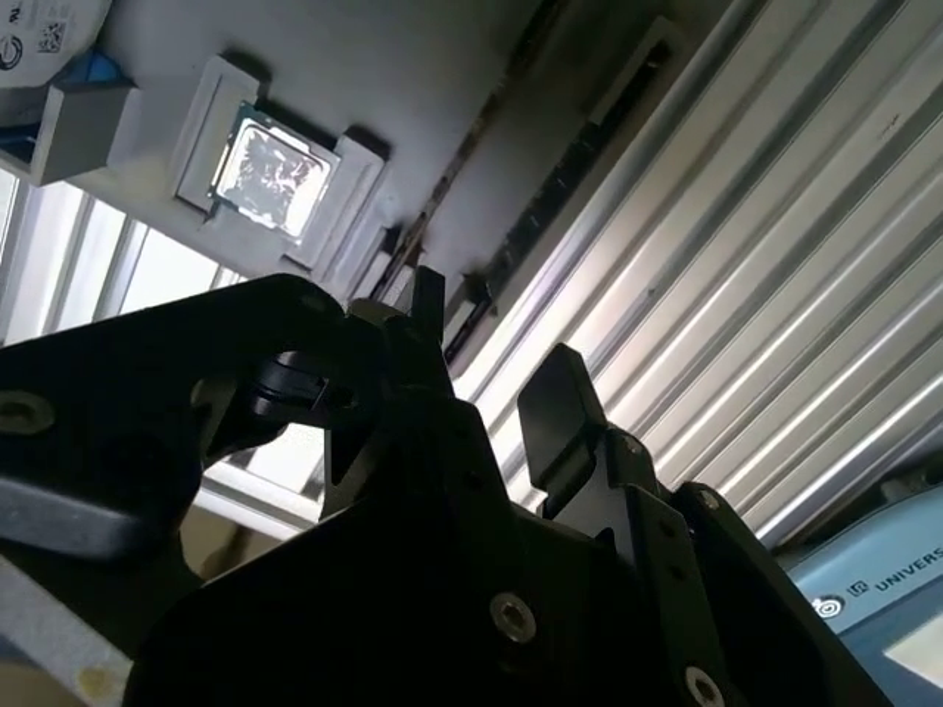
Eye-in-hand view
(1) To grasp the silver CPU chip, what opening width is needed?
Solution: 3.6 centimetres
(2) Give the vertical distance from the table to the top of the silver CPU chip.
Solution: 2.0 centimetres
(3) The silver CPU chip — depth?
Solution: 20.5 centimetres
